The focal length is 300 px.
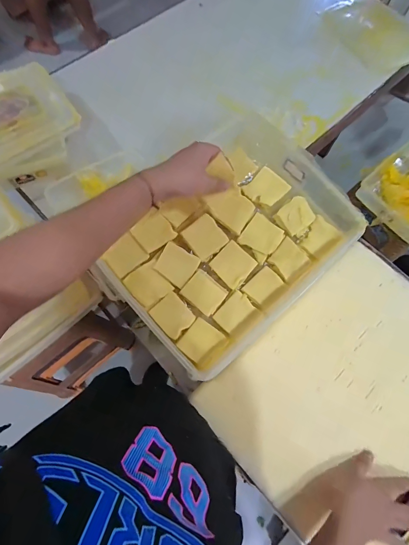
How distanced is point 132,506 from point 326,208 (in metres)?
0.479

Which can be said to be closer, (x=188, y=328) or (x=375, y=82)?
(x=188, y=328)

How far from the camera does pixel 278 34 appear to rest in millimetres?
1214

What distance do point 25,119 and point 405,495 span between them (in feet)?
3.947

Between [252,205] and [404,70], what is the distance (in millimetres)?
1250

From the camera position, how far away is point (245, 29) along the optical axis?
3.932 ft

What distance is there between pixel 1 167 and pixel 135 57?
0.659 meters

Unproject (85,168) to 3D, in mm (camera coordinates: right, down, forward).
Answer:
(-340, -298, 849)

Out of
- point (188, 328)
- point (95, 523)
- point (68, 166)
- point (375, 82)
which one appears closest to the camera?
point (95, 523)

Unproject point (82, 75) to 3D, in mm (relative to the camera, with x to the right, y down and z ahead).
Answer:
(-443, -717, 1083)

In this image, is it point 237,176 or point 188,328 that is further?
point 237,176

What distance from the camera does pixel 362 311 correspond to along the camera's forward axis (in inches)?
23.89

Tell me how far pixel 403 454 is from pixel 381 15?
1.591 meters

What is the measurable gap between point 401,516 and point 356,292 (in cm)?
38.0

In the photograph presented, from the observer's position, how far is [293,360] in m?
0.577

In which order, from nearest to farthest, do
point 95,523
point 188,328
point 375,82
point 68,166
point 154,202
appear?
point 95,523, point 154,202, point 188,328, point 68,166, point 375,82

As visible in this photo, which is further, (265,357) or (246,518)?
(246,518)

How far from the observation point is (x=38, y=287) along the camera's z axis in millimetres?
325

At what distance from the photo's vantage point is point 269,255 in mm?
504

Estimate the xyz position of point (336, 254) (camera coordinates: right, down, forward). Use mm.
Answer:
(222, -30, 500)

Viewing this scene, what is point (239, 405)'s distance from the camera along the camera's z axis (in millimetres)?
544

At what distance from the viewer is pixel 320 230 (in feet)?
1.661

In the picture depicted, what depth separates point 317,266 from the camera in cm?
51.1
